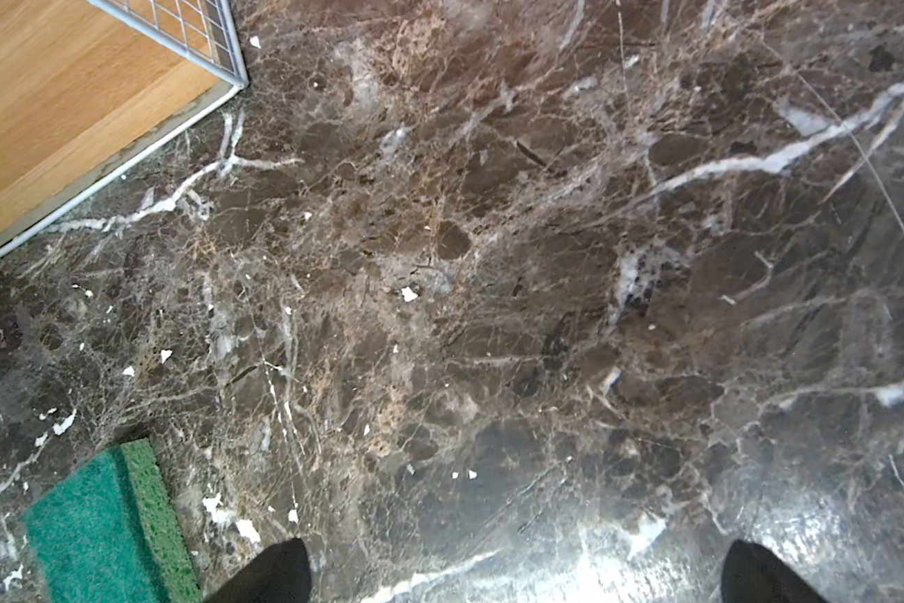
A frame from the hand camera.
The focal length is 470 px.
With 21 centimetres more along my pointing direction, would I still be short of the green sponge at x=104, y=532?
No.
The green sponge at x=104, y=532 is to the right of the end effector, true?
No.
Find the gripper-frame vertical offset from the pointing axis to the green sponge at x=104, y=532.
Down 11.4 centimetres.
